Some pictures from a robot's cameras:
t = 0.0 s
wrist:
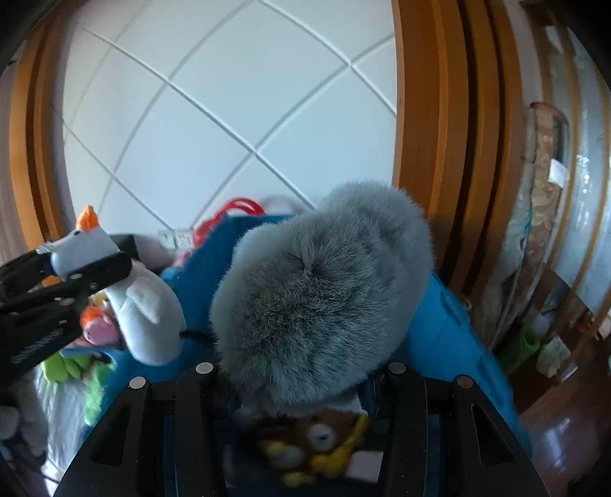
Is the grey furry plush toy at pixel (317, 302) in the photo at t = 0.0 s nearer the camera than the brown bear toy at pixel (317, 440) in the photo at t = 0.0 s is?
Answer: yes
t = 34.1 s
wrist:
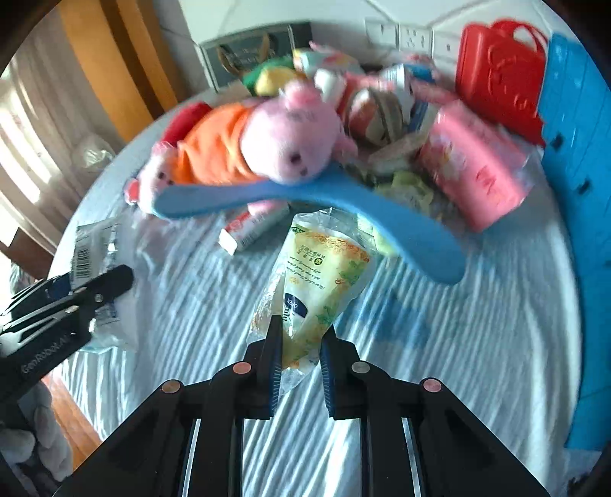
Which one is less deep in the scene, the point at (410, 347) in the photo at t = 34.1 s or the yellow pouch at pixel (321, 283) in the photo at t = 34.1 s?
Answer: the yellow pouch at pixel (321, 283) in the photo at t = 34.1 s
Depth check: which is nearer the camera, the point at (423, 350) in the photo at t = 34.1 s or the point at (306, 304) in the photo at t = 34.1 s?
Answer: the point at (306, 304) in the photo at t = 34.1 s
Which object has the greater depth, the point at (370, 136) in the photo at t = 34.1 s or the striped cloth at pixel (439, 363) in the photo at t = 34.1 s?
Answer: the point at (370, 136) in the photo at t = 34.1 s
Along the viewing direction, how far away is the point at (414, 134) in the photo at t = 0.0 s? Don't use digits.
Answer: fifty-four centimetres
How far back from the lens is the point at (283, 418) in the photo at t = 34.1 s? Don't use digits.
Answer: seventeen centimetres
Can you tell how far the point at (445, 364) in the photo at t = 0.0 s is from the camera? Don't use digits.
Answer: twenty-five centimetres
